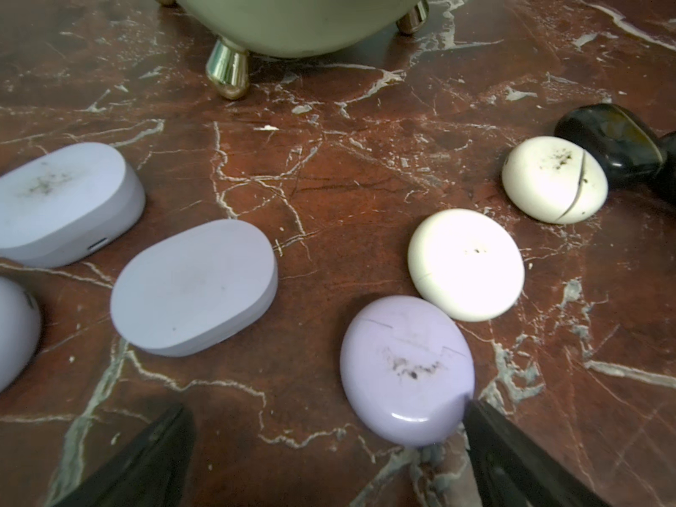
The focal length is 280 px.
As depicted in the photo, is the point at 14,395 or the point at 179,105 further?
the point at 179,105

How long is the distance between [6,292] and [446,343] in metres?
0.17

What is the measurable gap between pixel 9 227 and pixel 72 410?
0.07 m

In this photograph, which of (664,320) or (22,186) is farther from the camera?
(664,320)

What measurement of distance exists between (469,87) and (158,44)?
229 millimetres

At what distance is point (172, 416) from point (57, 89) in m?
0.21

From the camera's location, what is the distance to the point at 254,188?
15.4 centimetres

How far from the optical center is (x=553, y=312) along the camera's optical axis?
138 millimetres

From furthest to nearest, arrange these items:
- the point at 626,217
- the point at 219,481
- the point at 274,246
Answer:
the point at 626,217, the point at 274,246, the point at 219,481

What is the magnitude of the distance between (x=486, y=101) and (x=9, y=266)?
0.939 ft

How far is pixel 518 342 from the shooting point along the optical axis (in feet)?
0.43

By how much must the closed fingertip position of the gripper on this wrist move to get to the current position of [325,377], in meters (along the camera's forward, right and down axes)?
(0.020, -0.002, -0.003)

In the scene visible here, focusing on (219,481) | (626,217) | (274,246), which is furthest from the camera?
(626,217)

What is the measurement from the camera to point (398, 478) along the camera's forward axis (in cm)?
10.4

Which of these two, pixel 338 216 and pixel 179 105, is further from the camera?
pixel 179 105

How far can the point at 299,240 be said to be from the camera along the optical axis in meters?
0.14

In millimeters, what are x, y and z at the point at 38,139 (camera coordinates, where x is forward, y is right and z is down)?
(156, -172, -61)

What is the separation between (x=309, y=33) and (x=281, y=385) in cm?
17.5

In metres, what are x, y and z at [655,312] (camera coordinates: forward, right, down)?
(0.143, 0.153, 0.027)

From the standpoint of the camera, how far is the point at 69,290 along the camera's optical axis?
0.12 meters

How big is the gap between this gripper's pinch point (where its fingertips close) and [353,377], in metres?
0.01

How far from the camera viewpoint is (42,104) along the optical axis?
0.550ft

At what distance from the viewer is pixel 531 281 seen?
14.4cm

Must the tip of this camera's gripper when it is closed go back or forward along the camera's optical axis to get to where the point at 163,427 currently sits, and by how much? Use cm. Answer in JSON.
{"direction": "back", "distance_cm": 1.7}

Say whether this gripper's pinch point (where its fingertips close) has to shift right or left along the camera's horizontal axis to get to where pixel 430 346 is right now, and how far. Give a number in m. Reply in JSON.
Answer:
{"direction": "right", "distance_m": 0.037}

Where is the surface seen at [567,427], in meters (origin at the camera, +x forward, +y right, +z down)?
(0.117, 0.091, 0.065)

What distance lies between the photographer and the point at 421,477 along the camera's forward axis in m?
0.10
